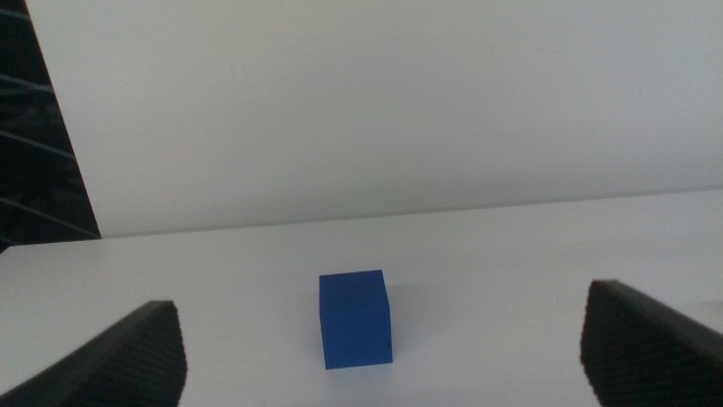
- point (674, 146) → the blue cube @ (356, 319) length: 502mm.
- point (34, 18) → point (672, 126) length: 719mm.
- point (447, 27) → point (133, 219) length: 425mm.
